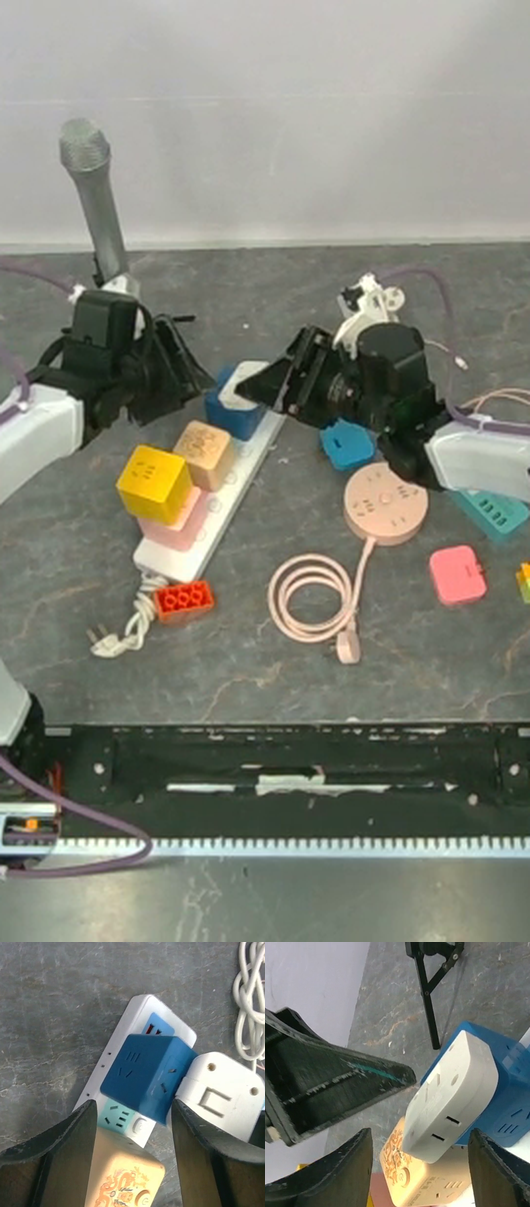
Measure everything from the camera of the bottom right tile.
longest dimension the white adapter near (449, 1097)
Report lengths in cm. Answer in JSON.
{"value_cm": 6.8}
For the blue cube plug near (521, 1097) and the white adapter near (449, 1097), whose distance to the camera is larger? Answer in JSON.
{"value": "blue cube plug"}
